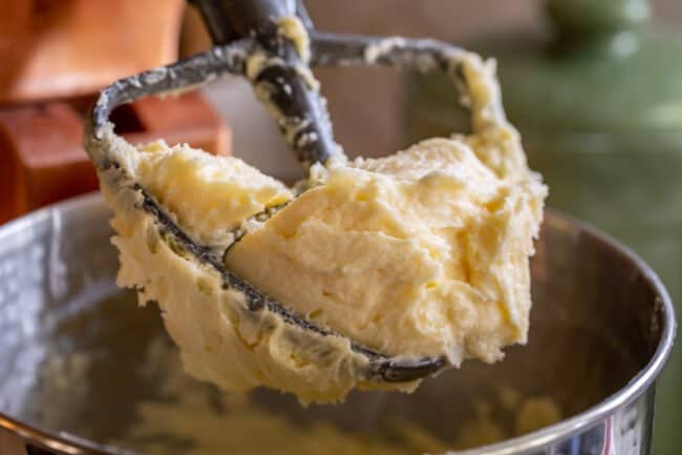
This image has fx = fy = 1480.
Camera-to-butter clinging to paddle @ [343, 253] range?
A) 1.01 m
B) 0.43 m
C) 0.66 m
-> B
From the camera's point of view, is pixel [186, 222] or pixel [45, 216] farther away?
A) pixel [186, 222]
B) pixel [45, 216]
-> B
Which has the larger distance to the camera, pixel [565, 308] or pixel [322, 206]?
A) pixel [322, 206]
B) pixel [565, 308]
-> B
